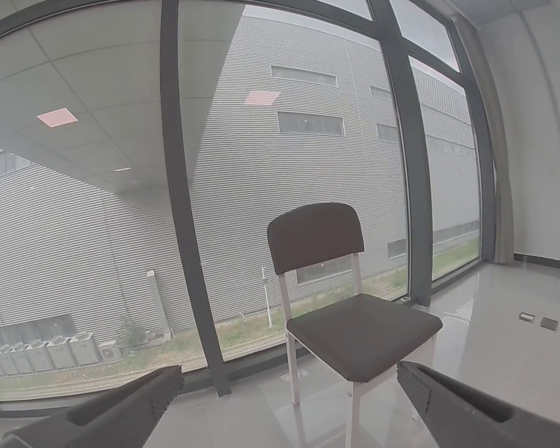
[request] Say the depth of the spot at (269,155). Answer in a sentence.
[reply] From the lens, the spot at (269,155) is about 113.6 centimeters away.
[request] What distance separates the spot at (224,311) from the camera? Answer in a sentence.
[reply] From where the picture was taken, the spot at (224,311) is about 105.1 centimeters away.
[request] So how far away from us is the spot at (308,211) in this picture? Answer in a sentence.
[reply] The spot at (308,211) is at a depth of 80.0 centimeters.
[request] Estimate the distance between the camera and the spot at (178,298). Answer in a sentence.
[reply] The photo places the spot at (178,298) at a depth of 94.7 centimeters.
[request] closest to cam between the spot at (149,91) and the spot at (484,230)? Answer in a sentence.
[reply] Looking at the spot at (149,91) and the spot at (484,230), the camera sits closer to the spot at (149,91).
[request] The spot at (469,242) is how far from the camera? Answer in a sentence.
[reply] The spot at (469,242) is at a depth of 199.7 centimeters.
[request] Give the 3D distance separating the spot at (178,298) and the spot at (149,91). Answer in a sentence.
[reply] The direct distance between the spot at (178,298) and the spot at (149,91) works out to 89.6 centimeters.
